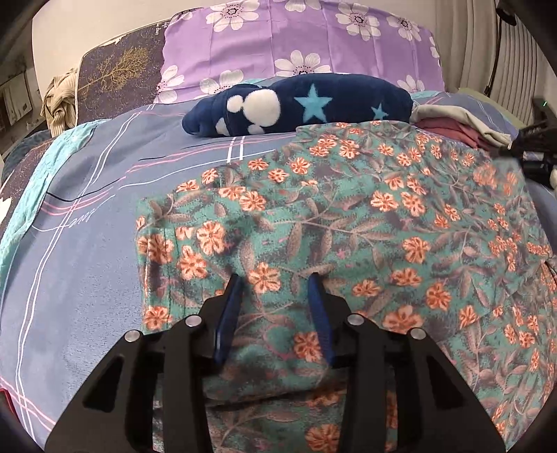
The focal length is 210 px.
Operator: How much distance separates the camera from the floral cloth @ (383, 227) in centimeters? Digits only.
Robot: 12.8
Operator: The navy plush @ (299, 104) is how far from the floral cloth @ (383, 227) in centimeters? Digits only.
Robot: 22.9
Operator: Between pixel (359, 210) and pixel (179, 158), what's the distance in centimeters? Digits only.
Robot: 21.3
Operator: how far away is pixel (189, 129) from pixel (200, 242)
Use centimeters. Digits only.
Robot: 30.2
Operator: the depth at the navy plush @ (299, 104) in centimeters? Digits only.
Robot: 27.0
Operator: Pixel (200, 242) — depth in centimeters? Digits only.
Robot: 12.6
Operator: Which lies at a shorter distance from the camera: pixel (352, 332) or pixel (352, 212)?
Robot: pixel (352, 332)
